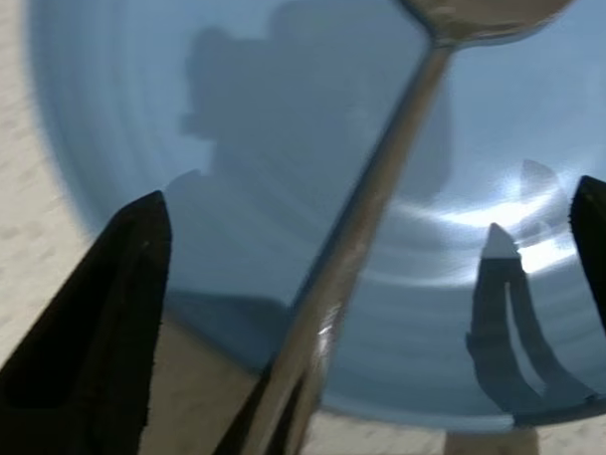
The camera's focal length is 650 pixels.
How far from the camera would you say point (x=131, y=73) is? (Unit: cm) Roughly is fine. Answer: Approx. 16 cm.
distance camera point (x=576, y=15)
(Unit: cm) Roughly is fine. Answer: Approx. 16 cm.
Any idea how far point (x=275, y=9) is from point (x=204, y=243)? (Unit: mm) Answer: Approx. 60 mm.
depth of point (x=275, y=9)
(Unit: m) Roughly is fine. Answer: Approx. 0.16 m.
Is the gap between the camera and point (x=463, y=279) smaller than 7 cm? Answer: No.
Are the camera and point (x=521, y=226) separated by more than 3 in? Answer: Yes.
